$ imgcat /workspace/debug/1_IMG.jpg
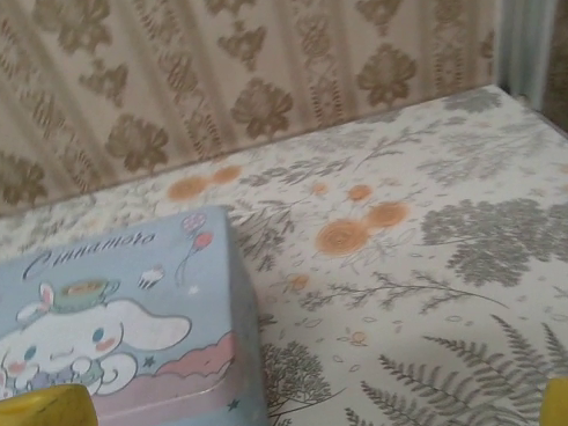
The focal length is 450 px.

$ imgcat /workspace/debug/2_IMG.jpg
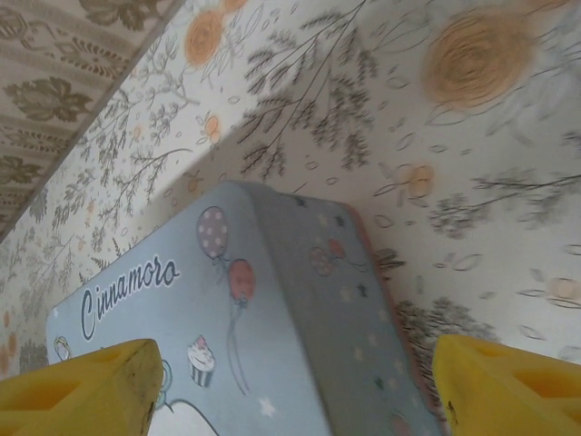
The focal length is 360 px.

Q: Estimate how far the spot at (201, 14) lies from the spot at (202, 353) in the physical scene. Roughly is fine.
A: Approximately 9 inches.
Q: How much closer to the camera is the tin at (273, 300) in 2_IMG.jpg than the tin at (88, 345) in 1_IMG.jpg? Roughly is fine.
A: 5 inches.
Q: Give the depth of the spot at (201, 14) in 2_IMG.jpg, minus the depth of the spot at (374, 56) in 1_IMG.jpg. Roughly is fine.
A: -9 inches.
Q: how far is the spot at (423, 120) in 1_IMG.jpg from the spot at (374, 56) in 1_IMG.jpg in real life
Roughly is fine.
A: Approximately 4 inches.
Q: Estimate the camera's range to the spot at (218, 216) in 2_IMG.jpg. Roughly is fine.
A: Approximately 5 inches.
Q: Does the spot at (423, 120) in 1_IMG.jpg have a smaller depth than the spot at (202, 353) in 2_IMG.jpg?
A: No.
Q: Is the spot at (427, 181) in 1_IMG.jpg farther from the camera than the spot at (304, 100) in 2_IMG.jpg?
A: Yes.
